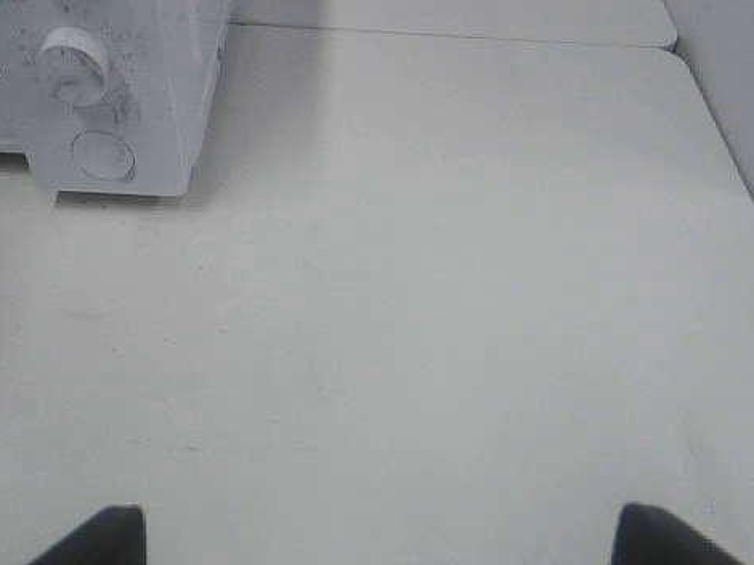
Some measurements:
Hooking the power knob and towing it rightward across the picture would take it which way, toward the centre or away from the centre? toward the centre
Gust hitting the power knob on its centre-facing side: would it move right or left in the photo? left
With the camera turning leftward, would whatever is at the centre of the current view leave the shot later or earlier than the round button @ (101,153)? earlier
